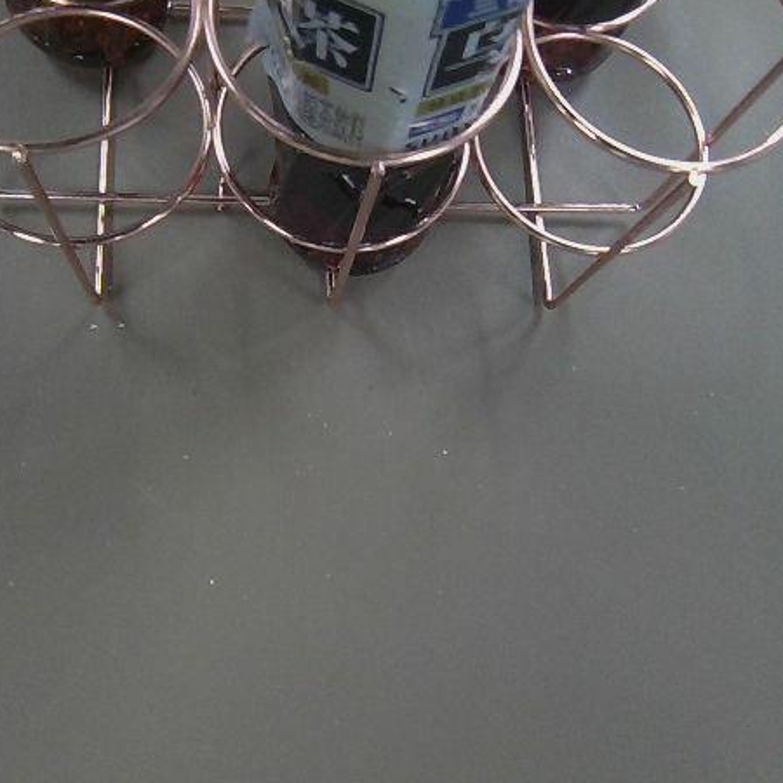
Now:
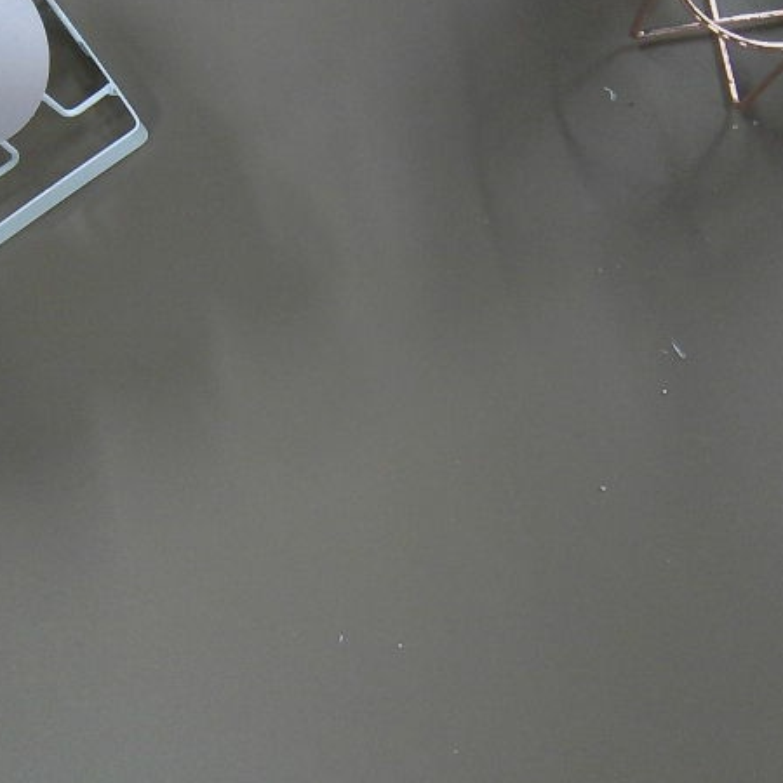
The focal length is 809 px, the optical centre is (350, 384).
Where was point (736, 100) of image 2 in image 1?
[101, 292]
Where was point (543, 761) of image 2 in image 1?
out of view
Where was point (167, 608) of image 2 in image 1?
out of view
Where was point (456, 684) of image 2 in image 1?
out of view
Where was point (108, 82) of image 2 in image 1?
out of view
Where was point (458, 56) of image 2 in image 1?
out of view
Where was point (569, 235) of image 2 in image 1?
out of view
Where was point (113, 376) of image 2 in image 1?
out of view
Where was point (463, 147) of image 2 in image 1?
out of view
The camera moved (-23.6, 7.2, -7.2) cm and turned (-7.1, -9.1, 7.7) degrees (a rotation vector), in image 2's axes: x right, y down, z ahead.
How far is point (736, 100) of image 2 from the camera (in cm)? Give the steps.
In image 1: (101, 292)
Lens distortion: small
With the camera's turn undone = (101, 292) rotated by (7.1, 9.1, -7.7) degrees = (216, 219)
Shift in x = 216 - 736 = -520 px
Pixels from centre = 216 - 350 = -134 px
Depth = (focal length × move right - pixels from centre × move ahead) / shift = (809 × (-23.6) - (-134) × (-7.2)) / (-520) = (-19092.4 - 964.8) / (-520) = -20057.2 / (-520) = 38.6 cm
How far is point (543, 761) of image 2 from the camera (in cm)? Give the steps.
In image 1: out of view, so can't triangulate
Estimated depth ≈ 35.8 cm
